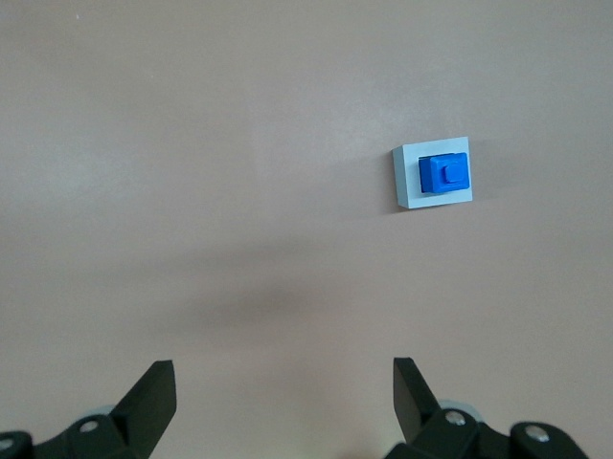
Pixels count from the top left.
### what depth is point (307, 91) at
58.3 cm

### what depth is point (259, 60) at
57.9 cm

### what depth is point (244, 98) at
58.8 cm

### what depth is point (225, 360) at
64.5 cm

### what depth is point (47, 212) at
62.3 cm

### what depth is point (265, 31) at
57.3 cm

